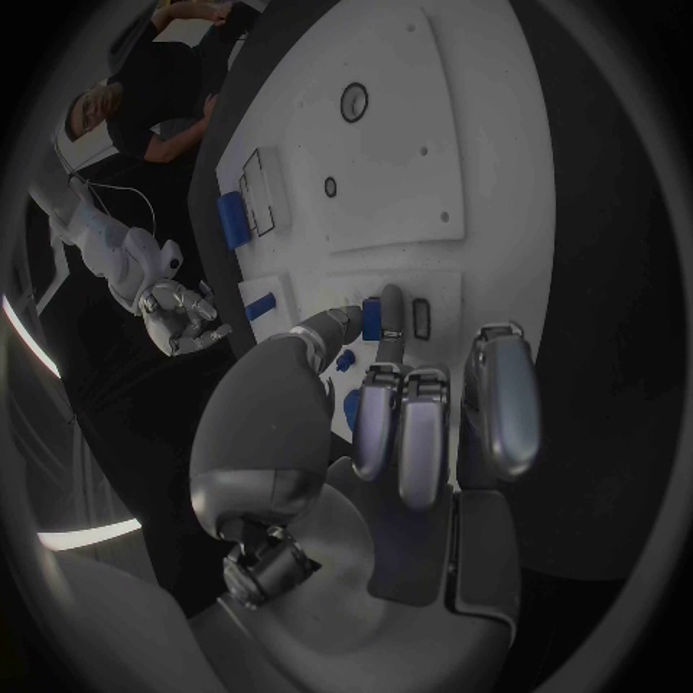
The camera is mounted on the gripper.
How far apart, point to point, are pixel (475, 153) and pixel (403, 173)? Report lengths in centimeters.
4.2 cm
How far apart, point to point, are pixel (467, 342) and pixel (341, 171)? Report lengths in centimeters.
12.8 cm
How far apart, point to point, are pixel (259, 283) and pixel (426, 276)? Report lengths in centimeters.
22.1 cm
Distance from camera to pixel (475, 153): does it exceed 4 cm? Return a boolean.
true
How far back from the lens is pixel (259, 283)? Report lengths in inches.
It's 9.7 in away.
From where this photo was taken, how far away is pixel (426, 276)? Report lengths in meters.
Somewhere near 0.112 m.
